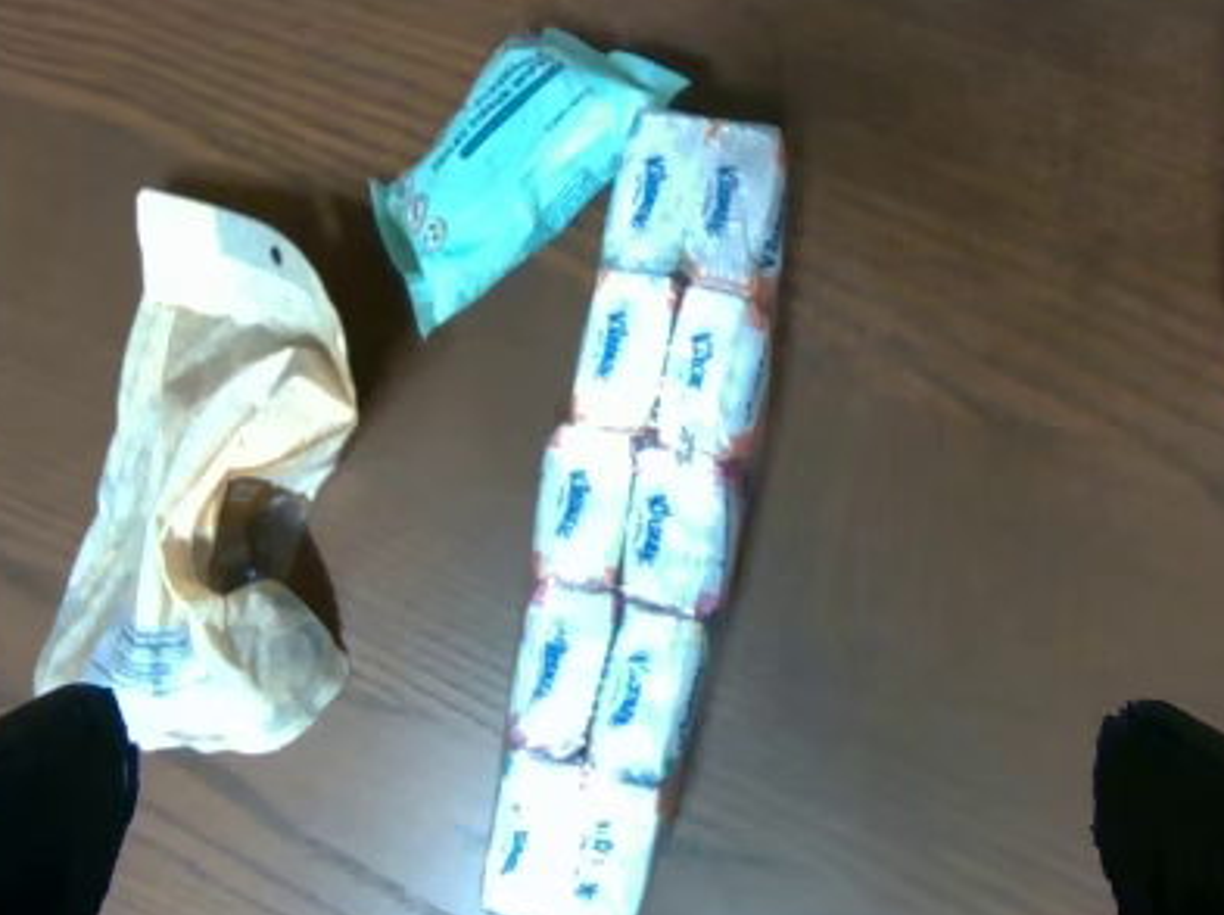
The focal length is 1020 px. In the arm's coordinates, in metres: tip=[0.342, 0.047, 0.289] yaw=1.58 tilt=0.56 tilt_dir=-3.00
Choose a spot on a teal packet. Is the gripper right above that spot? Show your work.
Teal packet: at (524, 157)
Spot straight below the gripper: (669, 563)
Offset right in the picture ≈ -0.054 m
Offset up in the picture ≈ 0.145 m
Picture right, in the arm's axes = (cos(yaw), sin(yaw)) = (cos(1.58), sin(1.58)) = (-0.009, 1.000)
Picture up, in the arm's axes = (-sin(yaw), cos(yaw)) = (-1.000, -0.009)
Move = offset right · picture right + offset up · picture up = -0.054 · (-0.009, 1.000) + 0.145 · (-1.000, -0.009) = (-0.145, -0.055) m
Goal = tip + move = (0.342, 0.047) + (-0.145, -0.055) = (0.197, -0.008) m
Distance to move = √((-0.145)² + (-0.055)²) = 0.155 m
Lined up (within 0.02 m)? 0.155 ≥ 0.02, so no
